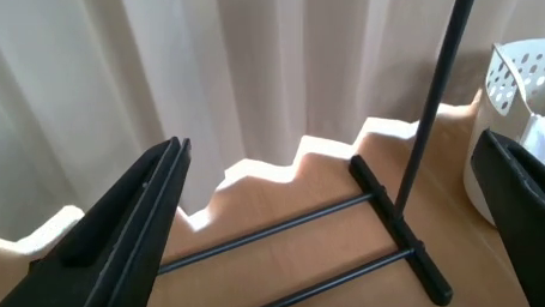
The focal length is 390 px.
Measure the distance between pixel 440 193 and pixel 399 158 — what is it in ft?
0.47

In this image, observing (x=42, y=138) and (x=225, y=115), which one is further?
(x=225, y=115)

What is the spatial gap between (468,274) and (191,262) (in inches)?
23.39

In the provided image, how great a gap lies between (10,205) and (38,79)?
34.4 centimetres

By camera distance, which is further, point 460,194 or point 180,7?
point 460,194

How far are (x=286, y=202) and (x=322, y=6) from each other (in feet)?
1.48

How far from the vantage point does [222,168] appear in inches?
36.97

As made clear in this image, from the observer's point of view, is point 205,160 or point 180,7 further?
point 205,160

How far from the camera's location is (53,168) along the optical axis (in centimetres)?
78.3

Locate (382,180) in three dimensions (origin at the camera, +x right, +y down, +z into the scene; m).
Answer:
(0.282, 0.068, 0.990)

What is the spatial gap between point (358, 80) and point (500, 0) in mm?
378

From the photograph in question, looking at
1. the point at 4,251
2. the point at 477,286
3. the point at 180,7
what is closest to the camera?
the point at 180,7

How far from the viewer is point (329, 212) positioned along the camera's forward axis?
0.92m

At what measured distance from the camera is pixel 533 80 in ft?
2.90

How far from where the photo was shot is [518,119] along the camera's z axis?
2.154 ft

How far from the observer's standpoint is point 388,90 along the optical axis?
3.325ft

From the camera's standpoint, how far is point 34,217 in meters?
0.89

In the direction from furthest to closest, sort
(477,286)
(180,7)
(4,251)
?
(4,251)
(477,286)
(180,7)

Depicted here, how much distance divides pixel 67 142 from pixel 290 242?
48.5 centimetres

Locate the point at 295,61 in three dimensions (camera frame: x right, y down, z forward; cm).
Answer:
(4.7, -18.7, 80.9)

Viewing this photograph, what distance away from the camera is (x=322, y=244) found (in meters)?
0.88

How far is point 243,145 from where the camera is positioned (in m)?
0.97

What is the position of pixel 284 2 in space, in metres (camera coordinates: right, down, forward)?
(0.022, -0.260, 0.687)
